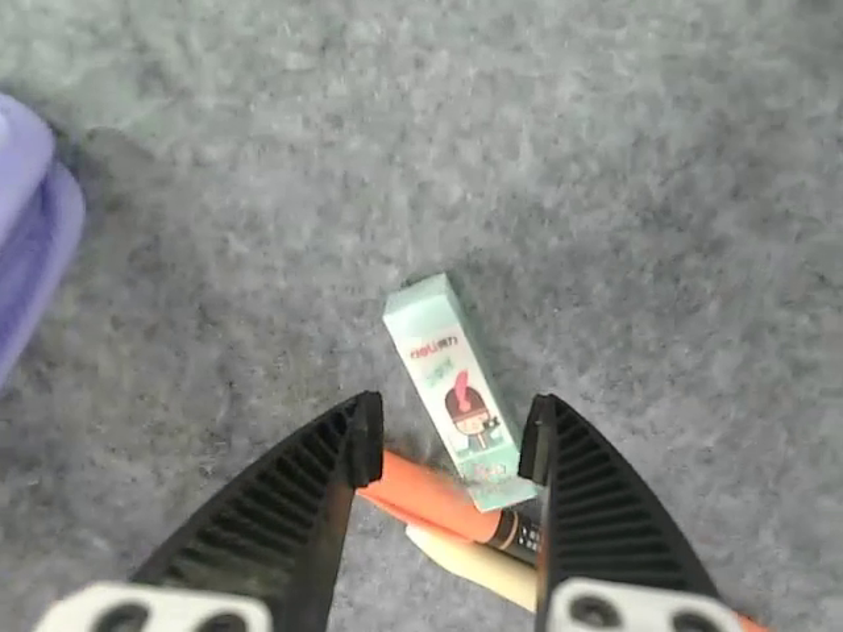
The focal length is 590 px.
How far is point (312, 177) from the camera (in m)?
0.139
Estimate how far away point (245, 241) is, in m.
0.143
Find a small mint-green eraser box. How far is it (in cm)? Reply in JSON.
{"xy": [426, 321], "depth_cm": 13.3}
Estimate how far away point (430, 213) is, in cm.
14.2
